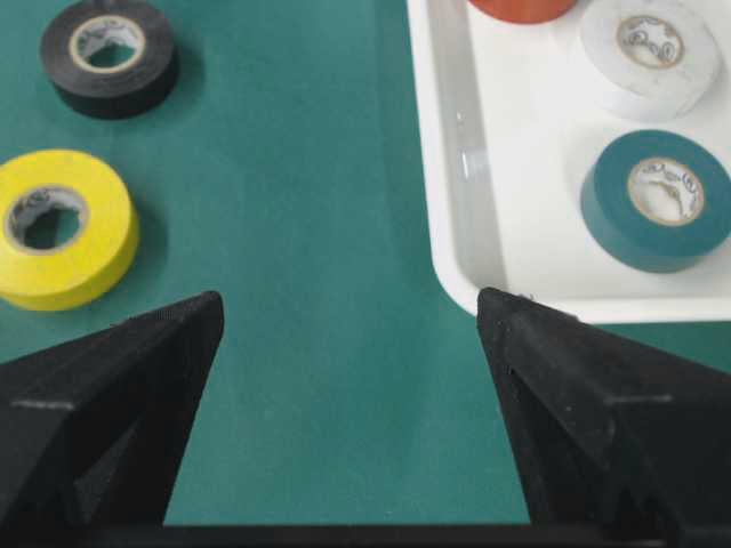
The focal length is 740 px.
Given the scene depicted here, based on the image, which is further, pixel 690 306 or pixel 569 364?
pixel 690 306

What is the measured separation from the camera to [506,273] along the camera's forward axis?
1.144 feet

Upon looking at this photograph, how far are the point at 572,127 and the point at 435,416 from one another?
0.565ft

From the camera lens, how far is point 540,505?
0.118m

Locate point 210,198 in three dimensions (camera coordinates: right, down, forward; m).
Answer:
(-0.071, -0.042, 0.355)

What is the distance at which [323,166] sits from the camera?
1.199ft

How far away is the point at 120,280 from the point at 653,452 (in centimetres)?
29.1

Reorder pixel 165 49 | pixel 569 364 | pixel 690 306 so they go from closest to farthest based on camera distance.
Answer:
pixel 569 364
pixel 690 306
pixel 165 49

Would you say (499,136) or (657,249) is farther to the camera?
(499,136)

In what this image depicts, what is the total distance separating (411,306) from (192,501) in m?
0.126

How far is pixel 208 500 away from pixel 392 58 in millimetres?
242

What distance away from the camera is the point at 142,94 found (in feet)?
1.179

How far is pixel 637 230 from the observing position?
0.340m

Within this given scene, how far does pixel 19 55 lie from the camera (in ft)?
1.248

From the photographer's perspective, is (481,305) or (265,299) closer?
(481,305)

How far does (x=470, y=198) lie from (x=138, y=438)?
0.264m

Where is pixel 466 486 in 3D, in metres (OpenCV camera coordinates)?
(0.044, 0.084, 0.307)

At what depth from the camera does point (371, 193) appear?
36.1 centimetres

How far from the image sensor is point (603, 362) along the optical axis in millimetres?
103

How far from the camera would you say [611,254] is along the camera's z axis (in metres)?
0.353

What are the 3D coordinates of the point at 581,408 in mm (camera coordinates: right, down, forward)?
(29, 16, 97)

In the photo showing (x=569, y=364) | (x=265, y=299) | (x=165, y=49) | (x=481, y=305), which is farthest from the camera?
(x=165, y=49)

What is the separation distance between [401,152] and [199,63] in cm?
11.6
